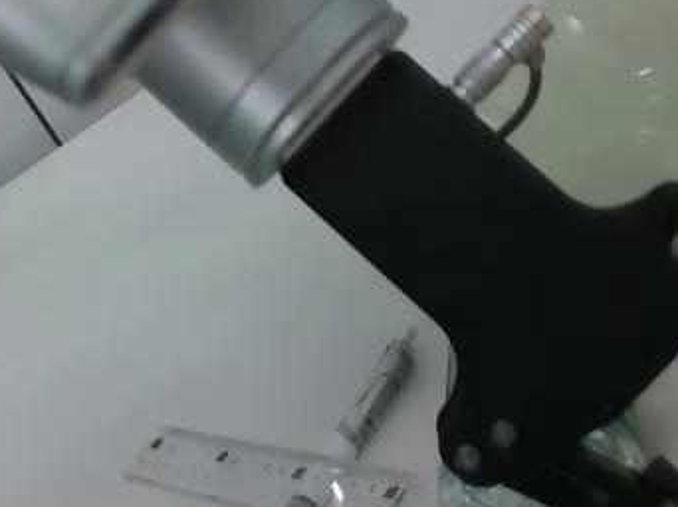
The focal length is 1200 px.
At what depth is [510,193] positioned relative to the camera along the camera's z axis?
0.27m

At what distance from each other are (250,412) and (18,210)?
1.203ft

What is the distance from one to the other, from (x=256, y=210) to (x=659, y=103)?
0.726 ft

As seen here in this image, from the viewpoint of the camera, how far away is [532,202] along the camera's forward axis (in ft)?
0.88

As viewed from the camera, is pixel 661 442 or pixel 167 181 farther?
pixel 167 181

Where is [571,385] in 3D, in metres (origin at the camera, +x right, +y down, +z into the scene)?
(0.052, 0.029, 0.278)

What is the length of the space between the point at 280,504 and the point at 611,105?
9.11 inches

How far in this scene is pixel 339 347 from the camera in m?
0.52

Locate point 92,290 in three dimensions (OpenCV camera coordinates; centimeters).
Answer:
(-14.0, 2.1, 67.5)

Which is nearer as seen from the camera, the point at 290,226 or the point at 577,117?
the point at 577,117

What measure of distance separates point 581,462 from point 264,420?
0.23 metres

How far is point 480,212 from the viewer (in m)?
0.27

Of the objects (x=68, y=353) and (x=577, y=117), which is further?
(x=68, y=353)

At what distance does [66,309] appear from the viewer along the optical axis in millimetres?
669

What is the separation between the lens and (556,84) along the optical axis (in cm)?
54.1

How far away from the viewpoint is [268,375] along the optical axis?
530 millimetres

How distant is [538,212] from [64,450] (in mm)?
352

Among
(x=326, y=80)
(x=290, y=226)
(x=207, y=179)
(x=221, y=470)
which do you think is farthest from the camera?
(x=207, y=179)

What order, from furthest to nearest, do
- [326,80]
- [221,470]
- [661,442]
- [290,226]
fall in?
[290,226]
[221,470]
[661,442]
[326,80]

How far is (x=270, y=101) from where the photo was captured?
25.7 centimetres

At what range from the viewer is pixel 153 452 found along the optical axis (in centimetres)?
52.5

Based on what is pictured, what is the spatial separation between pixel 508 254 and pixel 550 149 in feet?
0.76

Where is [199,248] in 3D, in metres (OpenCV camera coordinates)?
(-0.076, -0.003, 0.655)
